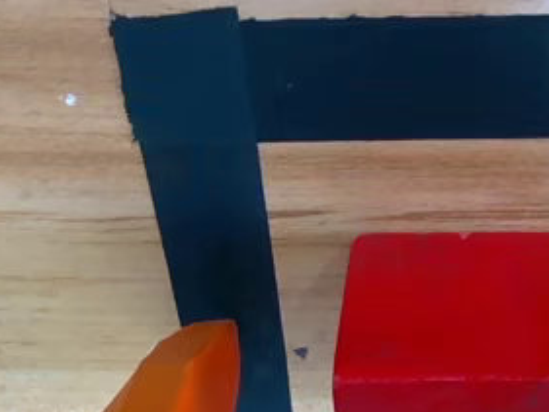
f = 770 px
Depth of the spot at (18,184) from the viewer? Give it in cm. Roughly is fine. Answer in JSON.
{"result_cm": 15}
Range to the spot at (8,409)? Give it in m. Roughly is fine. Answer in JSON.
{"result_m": 0.17}
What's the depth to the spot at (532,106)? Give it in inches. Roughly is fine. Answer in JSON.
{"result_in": 5}
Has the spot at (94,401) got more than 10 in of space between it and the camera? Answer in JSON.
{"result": false}
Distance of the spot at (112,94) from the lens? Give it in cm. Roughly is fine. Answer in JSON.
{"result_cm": 13}
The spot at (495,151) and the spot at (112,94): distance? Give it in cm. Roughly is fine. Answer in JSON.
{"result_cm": 6}
